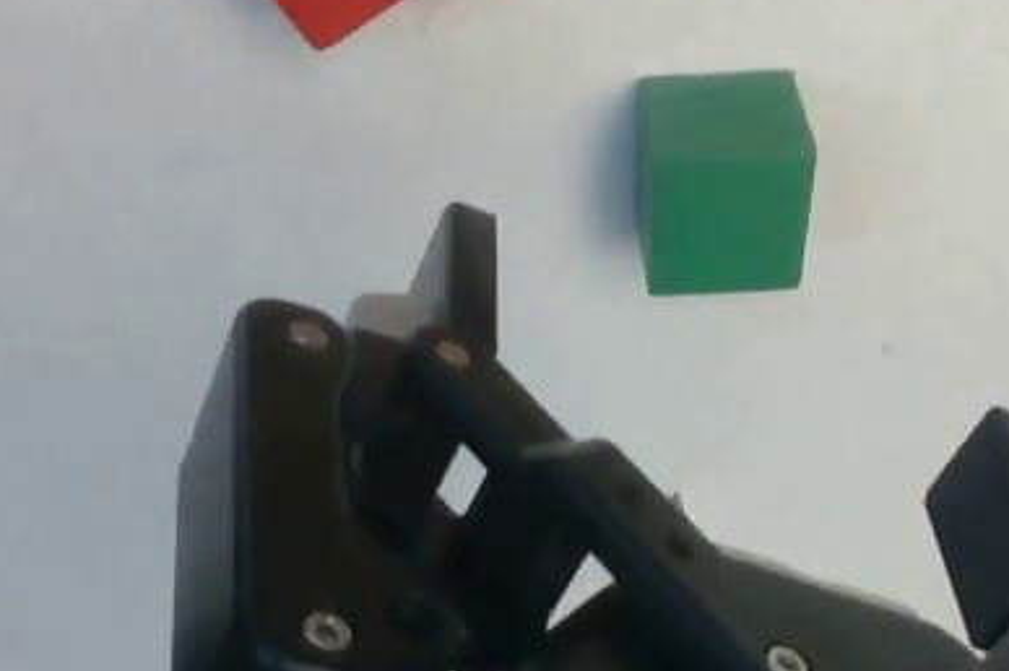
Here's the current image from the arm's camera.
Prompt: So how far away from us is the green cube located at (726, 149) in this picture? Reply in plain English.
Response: The depth of the green cube located at (726, 149) is 18.6 in.

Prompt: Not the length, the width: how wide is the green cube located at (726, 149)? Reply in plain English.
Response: In reality, the green cube located at (726, 149) is 2.0 in wide.

